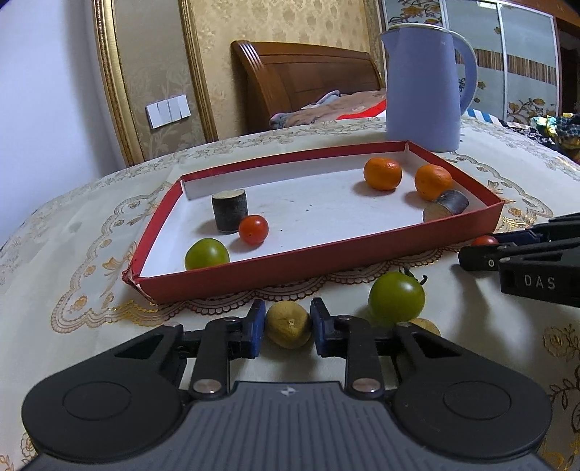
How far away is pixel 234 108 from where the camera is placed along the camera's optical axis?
3.677 ft

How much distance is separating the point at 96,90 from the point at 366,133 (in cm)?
86.0

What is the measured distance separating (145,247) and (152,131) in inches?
31.32

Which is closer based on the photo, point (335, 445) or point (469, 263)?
point (335, 445)

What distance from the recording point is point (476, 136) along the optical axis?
18.58 inches

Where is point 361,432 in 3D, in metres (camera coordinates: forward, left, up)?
(0.044, -0.015, -0.039)

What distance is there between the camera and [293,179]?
13.32 inches

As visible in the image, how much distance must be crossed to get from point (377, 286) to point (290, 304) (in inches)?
2.01

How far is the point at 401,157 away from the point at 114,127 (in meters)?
0.828

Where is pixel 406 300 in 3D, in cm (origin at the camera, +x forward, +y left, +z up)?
(13.7, -6.6, -3.3)

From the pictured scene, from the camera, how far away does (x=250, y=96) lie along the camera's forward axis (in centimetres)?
112.3

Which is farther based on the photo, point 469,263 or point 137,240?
point 137,240

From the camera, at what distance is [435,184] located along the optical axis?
0.244 metres

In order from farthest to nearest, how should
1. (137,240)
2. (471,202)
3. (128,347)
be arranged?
(137,240), (471,202), (128,347)

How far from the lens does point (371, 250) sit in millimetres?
183

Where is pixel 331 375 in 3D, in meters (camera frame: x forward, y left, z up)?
(0.132, -0.024, -0.073)

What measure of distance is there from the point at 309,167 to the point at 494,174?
280 mm

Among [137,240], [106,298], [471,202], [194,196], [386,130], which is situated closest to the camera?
[106,298]

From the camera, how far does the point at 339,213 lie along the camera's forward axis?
10.28 inches

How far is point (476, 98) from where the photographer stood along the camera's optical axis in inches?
94.35

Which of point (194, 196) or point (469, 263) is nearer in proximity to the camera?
point (469, 263)

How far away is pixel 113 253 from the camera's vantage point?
0.261m

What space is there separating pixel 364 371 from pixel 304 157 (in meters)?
0.301
